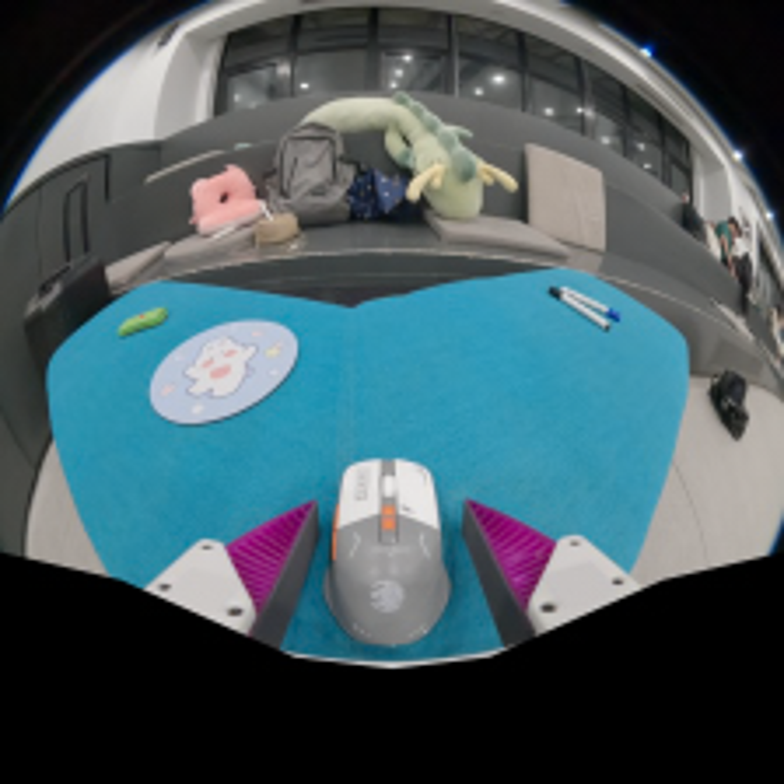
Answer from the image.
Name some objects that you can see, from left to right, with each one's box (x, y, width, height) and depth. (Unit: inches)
1. green plastic object: [119, 308, 49, 28]; 16.0 in
2. round mouse pad: [150, 322, 148, 102]; 12.2 in
3. pink plush pillow: [189, 164, 73, 70]; 36.7 in
4. beige cushion: [256, 214, 45, 31]; 31.3 in
5. gray backpack: [266, 122, 88, 102]; 34.5 in
6. green dragon plush toy: [301, 91, 217, 129]; 31.8 in
7. gray computer mouse: [322, 458, 130, 190]; 5.0 in
8. dark blue cloth bag: [346, 168, 74, 52]; 37.8 in
9. beige cushion: [424, 210, 146, 49]; 34.2 in
10. beige cushion: [525, 144, 81, 108]; 39.7 in

